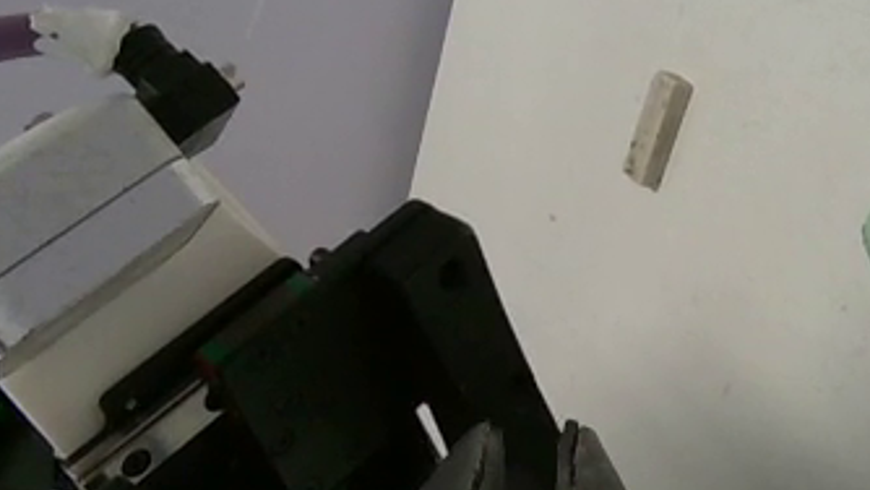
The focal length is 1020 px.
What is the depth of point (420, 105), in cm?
84.2
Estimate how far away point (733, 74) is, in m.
0.46
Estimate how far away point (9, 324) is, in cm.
16.9
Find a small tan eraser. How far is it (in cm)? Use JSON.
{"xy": [668, 95], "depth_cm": 48.8}
